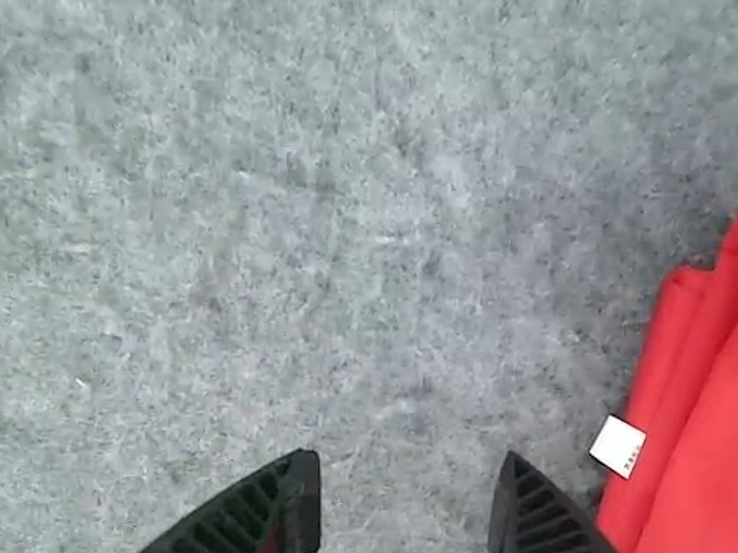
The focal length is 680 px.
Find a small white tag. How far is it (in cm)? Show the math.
Position in the image: (617, 447)
Endpoints: (606, 467), (630, 425)
Apparent size = sqrt((630 - 606)^2 + (467 - 425)^2) = 48 px
Real size: about 1.5 cm
Depth = focal length * real size / apparent size = 680 * 1.5 / 48 = 21.2 cm
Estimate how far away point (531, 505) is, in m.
0.120
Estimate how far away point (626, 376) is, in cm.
23.0
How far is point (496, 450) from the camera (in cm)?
23.7
